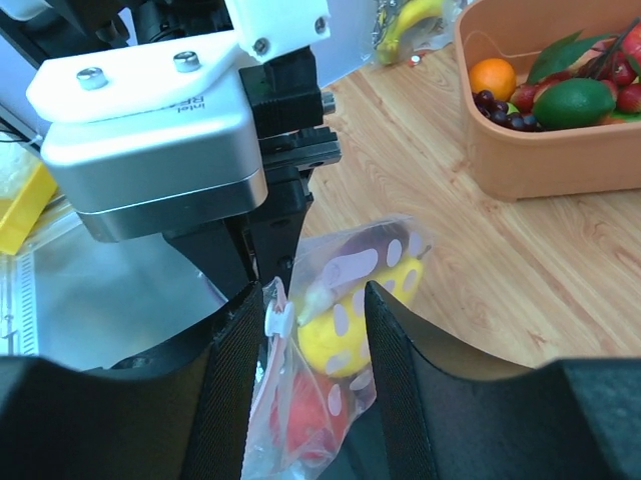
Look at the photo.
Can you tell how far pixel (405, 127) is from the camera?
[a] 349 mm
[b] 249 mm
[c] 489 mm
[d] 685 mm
d
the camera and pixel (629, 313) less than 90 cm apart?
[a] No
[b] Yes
b
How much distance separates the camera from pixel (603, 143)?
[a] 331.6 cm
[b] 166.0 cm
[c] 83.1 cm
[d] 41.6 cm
d
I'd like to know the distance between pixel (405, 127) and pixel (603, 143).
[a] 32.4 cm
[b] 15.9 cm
a
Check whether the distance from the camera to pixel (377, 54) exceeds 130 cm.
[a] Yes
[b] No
b
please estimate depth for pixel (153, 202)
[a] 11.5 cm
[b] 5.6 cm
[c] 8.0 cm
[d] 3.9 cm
c
